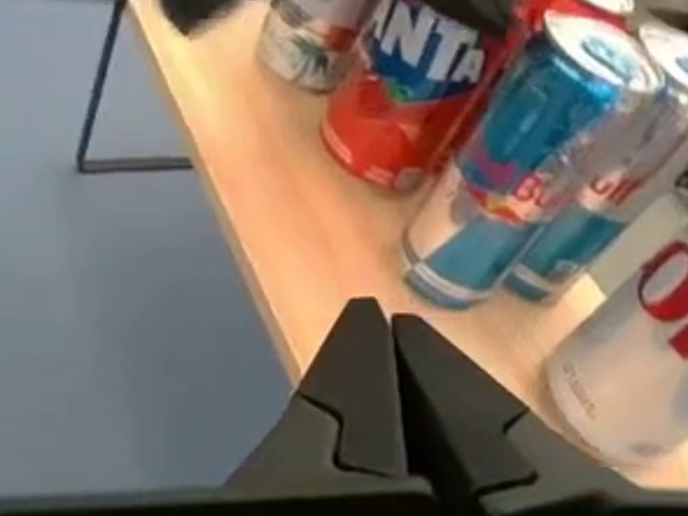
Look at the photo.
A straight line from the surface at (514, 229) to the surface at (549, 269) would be 5.1 cm long.
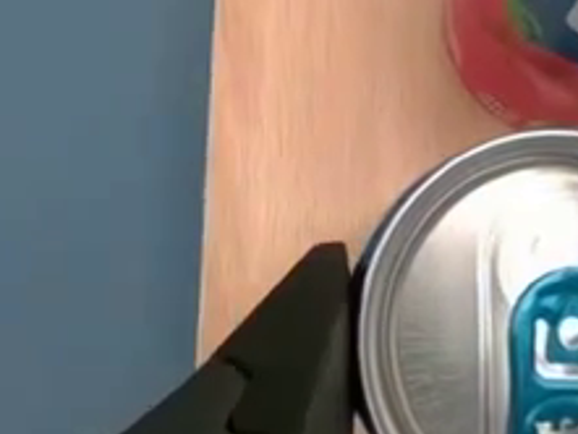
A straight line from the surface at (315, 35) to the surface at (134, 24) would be 16.6 cm long.
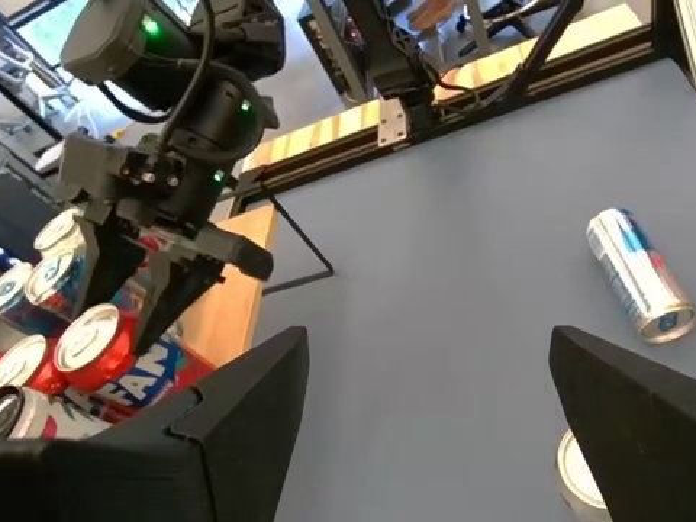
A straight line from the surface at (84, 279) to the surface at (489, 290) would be 40.4 cm long.
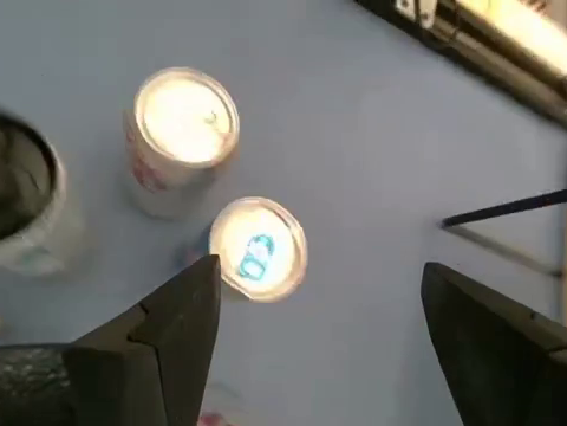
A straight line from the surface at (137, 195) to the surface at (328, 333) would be 19.4 cm long.
